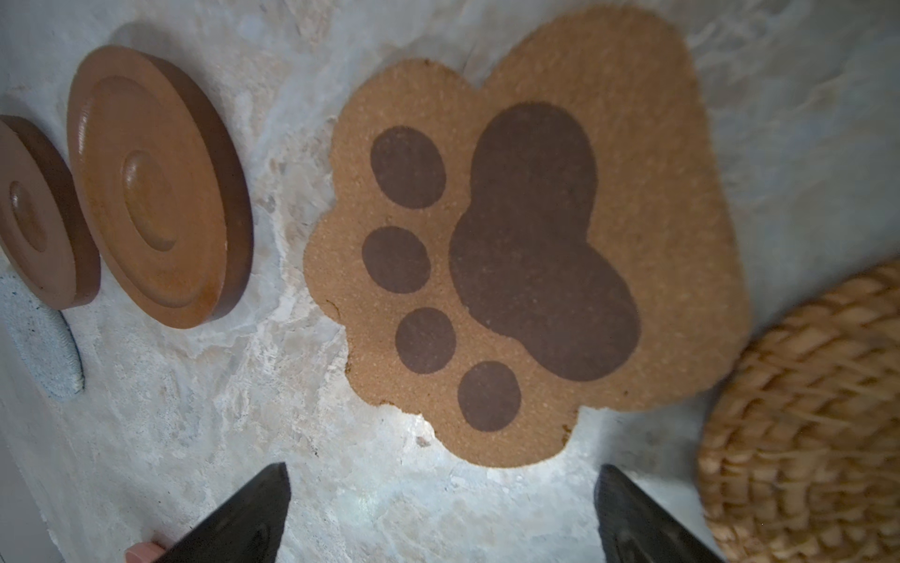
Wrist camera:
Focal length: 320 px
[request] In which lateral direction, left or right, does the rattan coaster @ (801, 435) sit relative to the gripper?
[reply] right
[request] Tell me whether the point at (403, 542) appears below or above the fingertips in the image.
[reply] below
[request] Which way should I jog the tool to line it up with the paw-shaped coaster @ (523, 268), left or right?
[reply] right
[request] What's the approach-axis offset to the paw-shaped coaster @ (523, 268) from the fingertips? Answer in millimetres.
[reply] 19mm
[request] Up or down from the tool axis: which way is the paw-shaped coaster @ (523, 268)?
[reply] up
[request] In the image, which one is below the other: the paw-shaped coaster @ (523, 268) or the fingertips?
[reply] the fingertips
